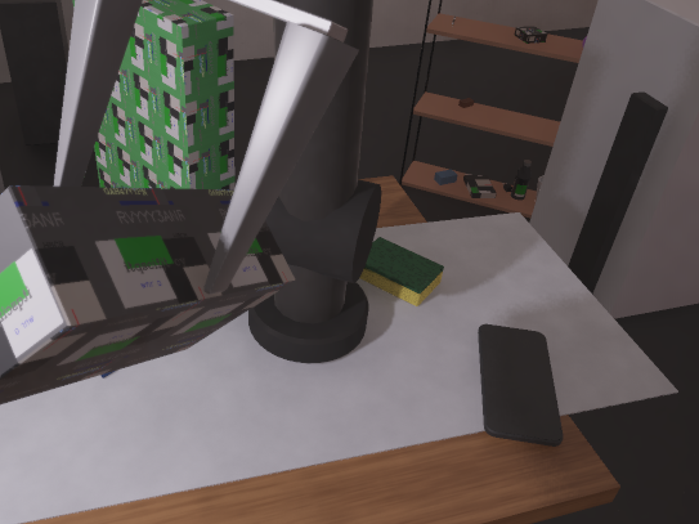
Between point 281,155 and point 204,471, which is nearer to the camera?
point 281,155

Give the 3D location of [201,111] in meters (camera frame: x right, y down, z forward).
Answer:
(-0.141, -0.143, 0.642)

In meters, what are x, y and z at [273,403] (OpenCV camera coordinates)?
(-0.075, 0.139, 0.673)

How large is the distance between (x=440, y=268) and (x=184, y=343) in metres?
0.477

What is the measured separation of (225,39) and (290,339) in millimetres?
299

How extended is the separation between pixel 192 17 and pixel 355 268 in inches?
10.78

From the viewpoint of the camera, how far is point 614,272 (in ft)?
6.950

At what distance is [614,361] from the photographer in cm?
76.9

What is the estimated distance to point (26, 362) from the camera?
259mm

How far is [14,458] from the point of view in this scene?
59.4 cm

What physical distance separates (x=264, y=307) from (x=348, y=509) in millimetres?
232

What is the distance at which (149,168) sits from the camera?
72.5 centimetres

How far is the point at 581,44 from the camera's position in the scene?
2.338 metres

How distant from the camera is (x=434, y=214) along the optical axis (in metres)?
2.572

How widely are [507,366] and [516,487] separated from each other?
14.1cm

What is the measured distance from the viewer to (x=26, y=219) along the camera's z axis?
250 millimetres

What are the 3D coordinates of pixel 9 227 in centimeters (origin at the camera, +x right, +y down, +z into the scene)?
(-12.8, -1.3, 25.3)

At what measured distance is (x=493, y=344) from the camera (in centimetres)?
75.9

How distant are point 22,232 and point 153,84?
0.437 meters
